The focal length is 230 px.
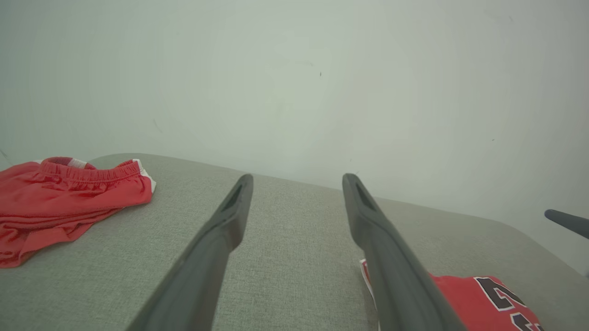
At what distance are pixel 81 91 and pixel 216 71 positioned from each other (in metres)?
0.367

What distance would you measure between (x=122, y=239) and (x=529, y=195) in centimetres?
114.6

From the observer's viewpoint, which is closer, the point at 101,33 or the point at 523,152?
the point at 101,33

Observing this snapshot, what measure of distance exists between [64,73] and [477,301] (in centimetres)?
96.1

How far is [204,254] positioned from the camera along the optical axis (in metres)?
0.065

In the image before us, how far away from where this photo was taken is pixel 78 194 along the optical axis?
251 millimetres

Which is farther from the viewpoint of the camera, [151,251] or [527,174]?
[527,174]

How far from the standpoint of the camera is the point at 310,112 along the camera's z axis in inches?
23.83

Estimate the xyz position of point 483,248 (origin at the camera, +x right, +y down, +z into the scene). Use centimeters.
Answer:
(37.0, 14.5, 41.9)

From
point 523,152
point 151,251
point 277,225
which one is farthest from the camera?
point 523,152

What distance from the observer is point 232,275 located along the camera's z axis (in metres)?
0.241

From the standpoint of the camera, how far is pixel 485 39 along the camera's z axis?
57.5 centimetres

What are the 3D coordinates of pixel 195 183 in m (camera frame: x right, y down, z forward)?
(-0.178, 0.015, 0.393)

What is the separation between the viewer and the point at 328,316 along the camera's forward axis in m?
0.224

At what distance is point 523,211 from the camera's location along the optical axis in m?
0.768

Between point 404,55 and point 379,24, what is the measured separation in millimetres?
102

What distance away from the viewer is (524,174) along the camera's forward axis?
71.4 centimetres

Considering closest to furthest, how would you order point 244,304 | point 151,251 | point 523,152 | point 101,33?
point 244,304, point 151,251, point 101,33, point 523,152

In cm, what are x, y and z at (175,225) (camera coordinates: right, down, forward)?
(-15.8, 6.7, 28.8)

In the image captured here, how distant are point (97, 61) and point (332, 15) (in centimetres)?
60.0

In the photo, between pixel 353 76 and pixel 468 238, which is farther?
pixel 353 76

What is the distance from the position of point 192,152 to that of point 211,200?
1.097ft

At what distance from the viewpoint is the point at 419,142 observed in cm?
65.5
